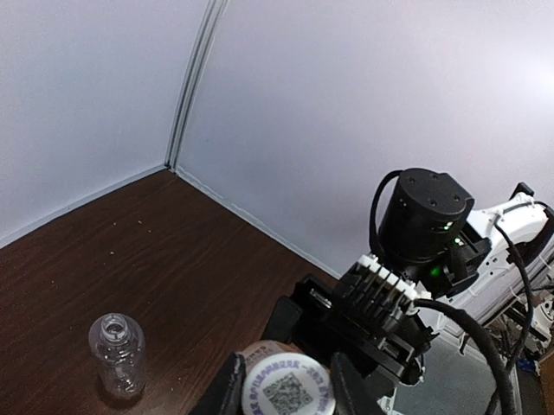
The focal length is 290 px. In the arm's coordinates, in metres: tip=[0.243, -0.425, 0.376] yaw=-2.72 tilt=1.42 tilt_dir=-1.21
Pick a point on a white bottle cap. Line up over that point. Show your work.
White bottle cap: pixel (287, 382)
Where the gripper would land: below the image
Gap right in the image ≈ -0.004 m
Gap up in the image ≈ -0.010 m (measured in the arm's xy plane; from this camera angle, the point appears above the landing spot)
Image right, in the arm's axes = (cos(yaw), sin(yaw)) = (cos(-2.72), sin(-2.72)) = (-0.912, -0.409)
Image up, in the arm's axes = (-sin(yaw), cos(yaw)) = (0.409, -0.912)
Move = gap right × image right + gap up × image up = -0.004 × (-0.912, -0.409) + (-0.010) × (0.409, -0.912) = (0.000, 0.011) m
New position = tip + move = (0.243, -0.425) + (0.000, 0.011) = (0.243, -0.414) m
Distance to move = √(0.000² + 0.011²) = 0.011 m
Lined up before moving (within 0.02 m)? 0.011 < 0.02, so yes
